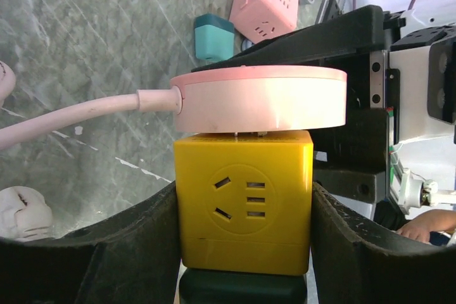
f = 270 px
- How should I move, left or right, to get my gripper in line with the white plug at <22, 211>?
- The white plug at <22, 211>? left.
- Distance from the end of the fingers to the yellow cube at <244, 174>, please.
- 3.6 centimeters.
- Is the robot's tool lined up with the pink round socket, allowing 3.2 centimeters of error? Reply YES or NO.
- NO.
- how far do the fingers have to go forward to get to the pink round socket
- Still 1.1 centimeters.
